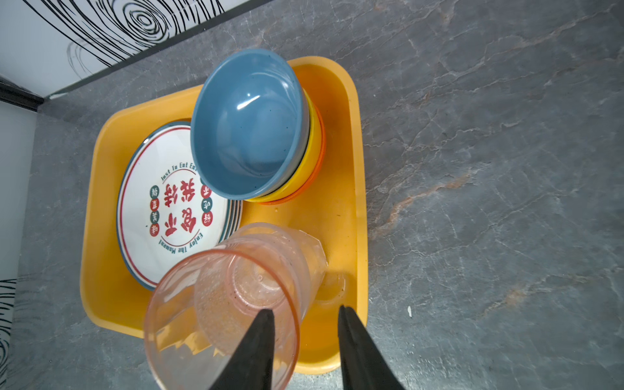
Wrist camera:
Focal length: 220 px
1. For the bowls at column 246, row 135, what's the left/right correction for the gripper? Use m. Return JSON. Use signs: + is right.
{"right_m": -0.056}
